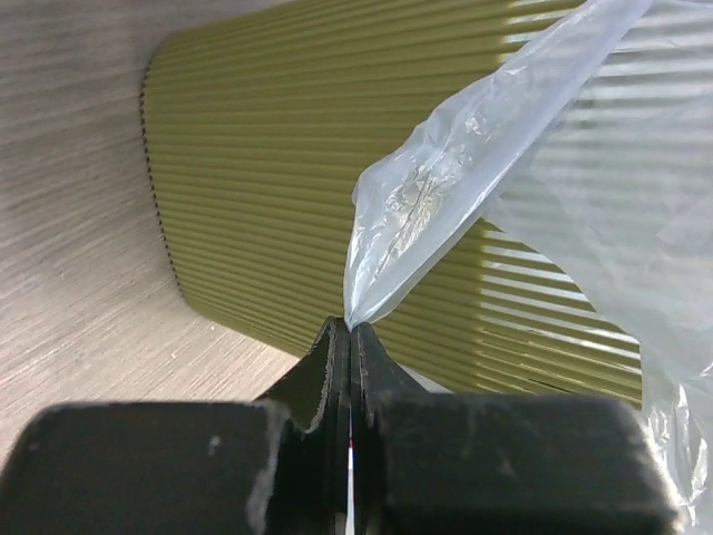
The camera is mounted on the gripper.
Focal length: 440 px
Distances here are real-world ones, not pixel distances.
- Any idea how far point column 469, row 65 is from point column 476, row 144?
- 2.9 cm
- Under 49 cm from the camera, point column 216, row 16?
- yes
- How far off is point column 40, row 371 from whoever took this picture?
- 21.7 cm
- Is point column 469, row 65 or point column 199, row 79 the nearer one?
- point column 469, row 65
- Please verify whether the lens is less than 30 cm from point column 476, row 144.
- yes
- Given 30 cm, is point column 440, row 32 nearer the camera than that?
- yes
- need distance point column 199, row 79 to point column 40, row 371
- 16.6 cm
- From the camera, how far is point column 48, row 373?
- 22.1 cm
